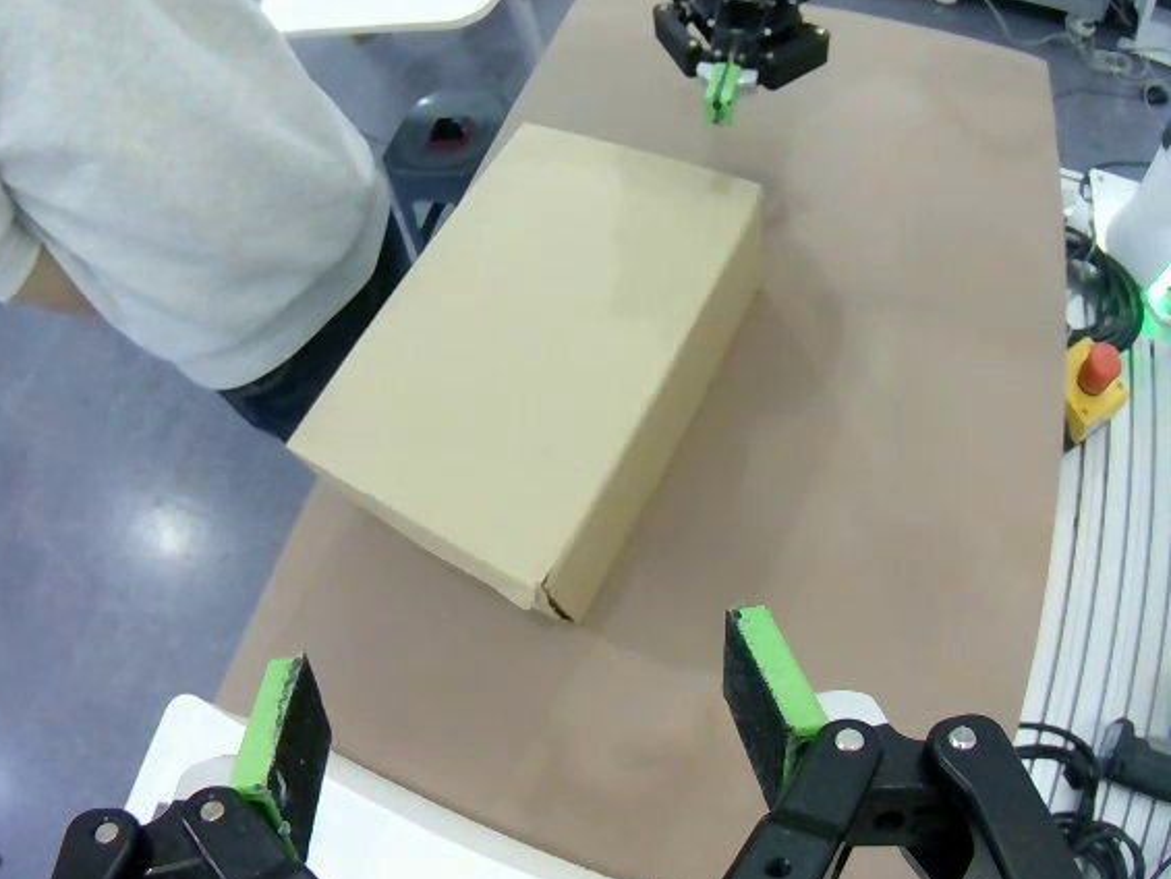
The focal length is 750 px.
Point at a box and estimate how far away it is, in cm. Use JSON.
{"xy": [504, 415], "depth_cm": 48.7}
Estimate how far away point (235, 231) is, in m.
0.60
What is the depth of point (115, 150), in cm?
48.5
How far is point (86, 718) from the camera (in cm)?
166.2
